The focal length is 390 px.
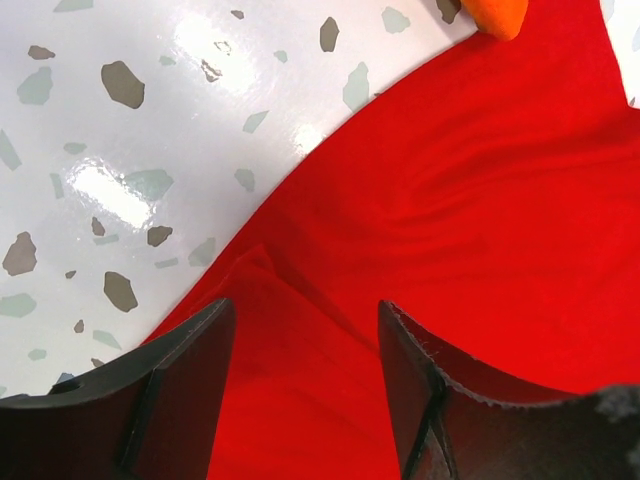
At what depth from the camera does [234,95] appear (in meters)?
0.17

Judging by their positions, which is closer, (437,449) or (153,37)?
(437,449)

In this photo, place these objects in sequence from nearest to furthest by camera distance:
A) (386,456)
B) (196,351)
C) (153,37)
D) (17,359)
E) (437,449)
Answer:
(437,449), (196,351), (153,37), (17,359), (386,456)

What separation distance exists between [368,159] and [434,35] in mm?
64

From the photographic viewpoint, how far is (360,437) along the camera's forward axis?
230 mm

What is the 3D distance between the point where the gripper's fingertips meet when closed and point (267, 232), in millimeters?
53

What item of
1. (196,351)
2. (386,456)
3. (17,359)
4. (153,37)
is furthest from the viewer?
(386,456)

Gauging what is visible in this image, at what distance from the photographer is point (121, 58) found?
0.514 feet

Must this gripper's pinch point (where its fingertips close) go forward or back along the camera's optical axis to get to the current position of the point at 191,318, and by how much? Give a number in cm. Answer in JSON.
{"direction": "back", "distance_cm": 2.9}

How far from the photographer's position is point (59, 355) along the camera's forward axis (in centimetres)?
18.4

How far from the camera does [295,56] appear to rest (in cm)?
17.0

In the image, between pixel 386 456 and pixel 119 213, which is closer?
pixel 119 213

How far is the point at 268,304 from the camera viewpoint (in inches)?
7.75

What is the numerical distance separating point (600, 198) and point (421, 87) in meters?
0.13

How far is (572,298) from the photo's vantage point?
23.8cm

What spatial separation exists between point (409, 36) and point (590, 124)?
0.11 m

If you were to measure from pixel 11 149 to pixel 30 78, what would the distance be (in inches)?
1.17

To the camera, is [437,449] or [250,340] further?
[250,340]

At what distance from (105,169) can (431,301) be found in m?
0.17

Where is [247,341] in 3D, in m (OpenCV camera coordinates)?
(-0.041, 0.050, 0.200)

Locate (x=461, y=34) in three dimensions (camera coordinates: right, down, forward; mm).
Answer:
(64, -98, 182)

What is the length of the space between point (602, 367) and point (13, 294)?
343 mm

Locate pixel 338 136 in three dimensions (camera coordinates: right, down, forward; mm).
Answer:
(6, -50, 182)

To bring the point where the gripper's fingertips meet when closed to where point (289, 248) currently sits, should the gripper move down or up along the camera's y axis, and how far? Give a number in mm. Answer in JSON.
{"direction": "up", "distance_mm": 22}

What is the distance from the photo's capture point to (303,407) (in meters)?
0.22

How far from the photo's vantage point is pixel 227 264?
0.19 metres

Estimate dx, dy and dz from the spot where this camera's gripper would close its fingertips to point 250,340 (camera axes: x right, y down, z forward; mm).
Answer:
(-31, 26, 52)
